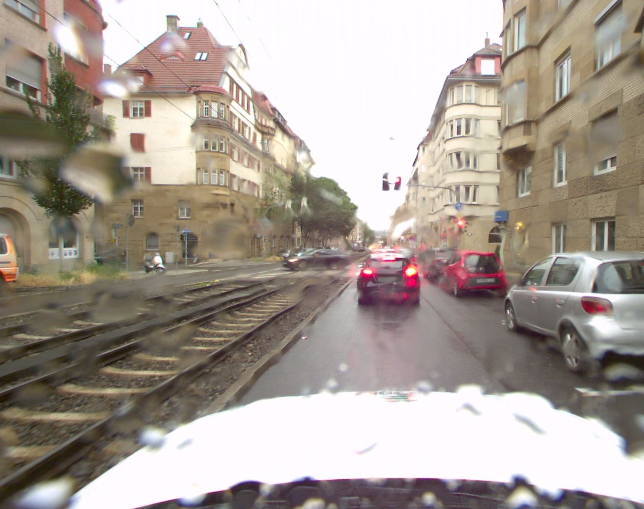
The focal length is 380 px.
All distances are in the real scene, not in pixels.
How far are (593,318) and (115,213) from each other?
43.8 m

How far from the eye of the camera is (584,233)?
1151 centimetres

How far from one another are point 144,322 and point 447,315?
20.9 ft

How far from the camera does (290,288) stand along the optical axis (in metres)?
15.9

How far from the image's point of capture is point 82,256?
22810 millimetres

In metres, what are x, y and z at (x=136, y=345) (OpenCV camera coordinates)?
(-2.84, 1.40, 6.53)

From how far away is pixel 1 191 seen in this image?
18398 mm

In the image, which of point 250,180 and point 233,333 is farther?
point 250,180

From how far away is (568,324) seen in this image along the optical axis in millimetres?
4486

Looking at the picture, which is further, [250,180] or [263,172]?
[263,172]

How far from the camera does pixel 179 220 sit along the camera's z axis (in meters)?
39.9

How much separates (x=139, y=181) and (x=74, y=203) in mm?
26419

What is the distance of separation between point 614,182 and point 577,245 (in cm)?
278

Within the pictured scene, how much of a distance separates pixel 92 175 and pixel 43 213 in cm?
595

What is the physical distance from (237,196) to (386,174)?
2390 centimetres

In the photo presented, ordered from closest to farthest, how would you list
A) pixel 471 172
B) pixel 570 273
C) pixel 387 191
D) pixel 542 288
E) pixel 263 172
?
pixel 570 273 → pixel 542 288 → pixel 387 191 → pixel 471 172 → pixel 263 172

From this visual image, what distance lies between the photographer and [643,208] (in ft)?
28.5

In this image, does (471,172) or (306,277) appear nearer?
(306,277)

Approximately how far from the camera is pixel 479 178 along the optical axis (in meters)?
34.8

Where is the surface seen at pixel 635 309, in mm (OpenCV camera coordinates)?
(3562, 618, 3815)

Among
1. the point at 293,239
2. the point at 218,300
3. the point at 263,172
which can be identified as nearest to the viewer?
the point at 218,300

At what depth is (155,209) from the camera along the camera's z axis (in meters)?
40.3

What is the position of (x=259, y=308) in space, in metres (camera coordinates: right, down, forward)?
(-1.64, 1.48, 11.09)
